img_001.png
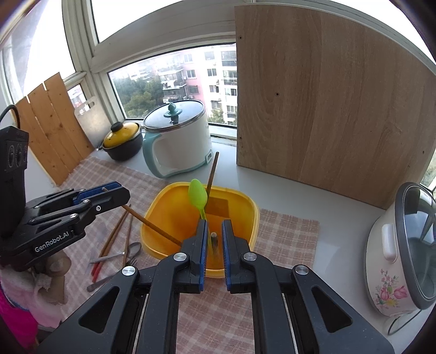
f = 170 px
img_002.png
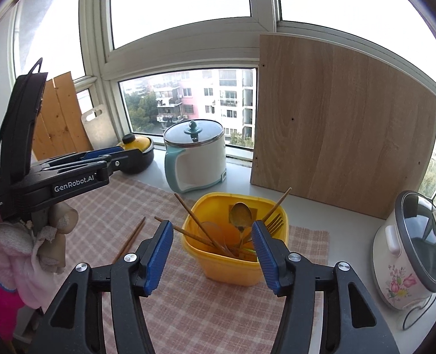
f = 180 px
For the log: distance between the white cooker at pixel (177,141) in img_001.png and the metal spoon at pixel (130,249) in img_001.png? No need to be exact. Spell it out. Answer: Twenty-seven centimetres.
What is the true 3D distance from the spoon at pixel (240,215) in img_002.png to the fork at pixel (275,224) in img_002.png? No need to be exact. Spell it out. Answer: Six centimetres.
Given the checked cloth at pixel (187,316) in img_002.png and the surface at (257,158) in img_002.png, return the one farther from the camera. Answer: The surface at (257,158) in img_002.png.
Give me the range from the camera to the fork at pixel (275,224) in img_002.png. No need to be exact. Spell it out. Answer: Twenty-six centimetres.
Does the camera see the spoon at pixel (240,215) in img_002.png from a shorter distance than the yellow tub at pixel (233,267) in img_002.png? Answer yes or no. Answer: No.
